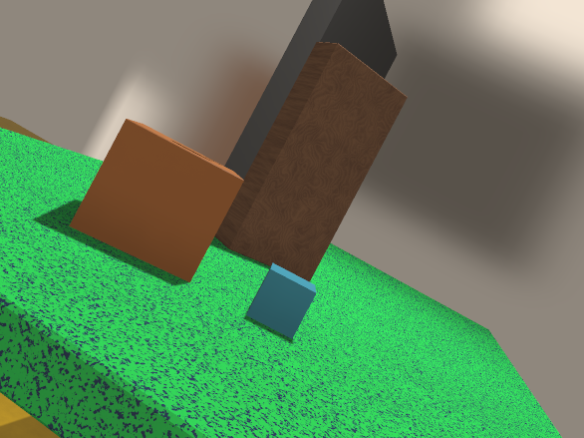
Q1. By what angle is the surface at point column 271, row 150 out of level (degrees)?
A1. 90

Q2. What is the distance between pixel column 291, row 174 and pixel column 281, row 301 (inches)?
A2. 10

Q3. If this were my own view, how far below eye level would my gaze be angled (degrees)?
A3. 3

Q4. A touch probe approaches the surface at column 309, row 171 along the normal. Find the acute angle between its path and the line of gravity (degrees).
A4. 90

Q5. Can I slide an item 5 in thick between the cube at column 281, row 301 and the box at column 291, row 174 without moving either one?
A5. yes

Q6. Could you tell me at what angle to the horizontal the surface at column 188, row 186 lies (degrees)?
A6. 90

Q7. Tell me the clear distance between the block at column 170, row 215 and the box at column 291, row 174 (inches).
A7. 4

